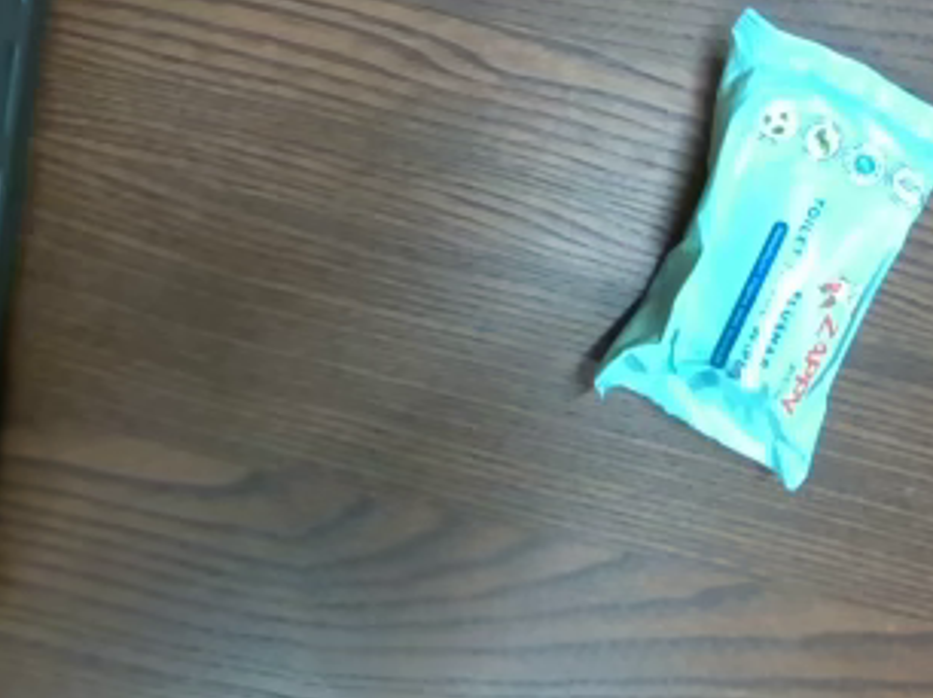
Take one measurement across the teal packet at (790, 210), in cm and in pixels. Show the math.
Actual size ≈ 12.4 cm
Opposite edges: (687, 423), (861, 64)
Size in pixels = √((861 − 687)² + (423 − 64)²) = 399 px
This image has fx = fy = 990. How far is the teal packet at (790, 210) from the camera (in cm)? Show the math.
Depth = focal length × actual size ÷ size in pixels = 990 × 12.4 ÷ 399 = 30.8 cm
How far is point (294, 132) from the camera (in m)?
0.329
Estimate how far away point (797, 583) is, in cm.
35.4
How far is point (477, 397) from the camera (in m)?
0.343
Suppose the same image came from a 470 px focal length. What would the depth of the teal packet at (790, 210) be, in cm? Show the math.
Depth = focal length × actual size ÷ size in pixels = 470 × 12.4 ÷ 399 = 14.6 cm
